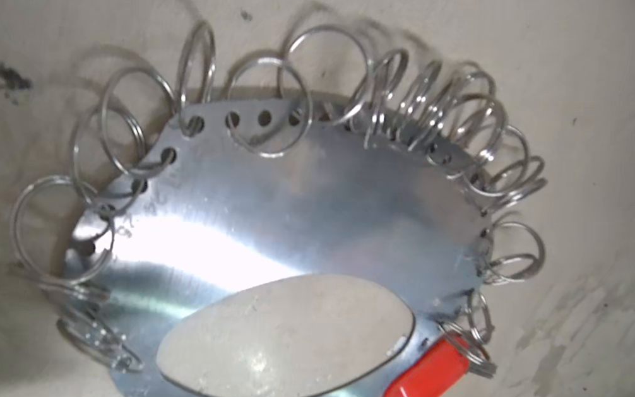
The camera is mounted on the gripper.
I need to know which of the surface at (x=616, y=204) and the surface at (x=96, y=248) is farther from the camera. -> The surface at (x=616, y=204)
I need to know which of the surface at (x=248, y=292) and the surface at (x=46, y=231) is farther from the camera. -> The surface at (x=248, y=292)
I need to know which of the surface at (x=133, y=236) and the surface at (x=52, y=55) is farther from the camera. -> The surface at (x=133, y=236)
